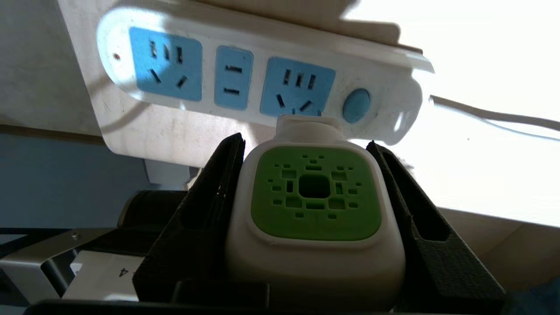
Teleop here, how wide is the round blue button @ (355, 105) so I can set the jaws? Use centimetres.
About 2.1 cm across.

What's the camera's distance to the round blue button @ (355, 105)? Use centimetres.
About 17.3 cm from the camera.

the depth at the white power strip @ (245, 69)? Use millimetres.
The camera is 163 mm from the white power strip @ (245, 69).

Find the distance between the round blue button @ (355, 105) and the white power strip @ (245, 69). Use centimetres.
They're about 7.0 cm apart.

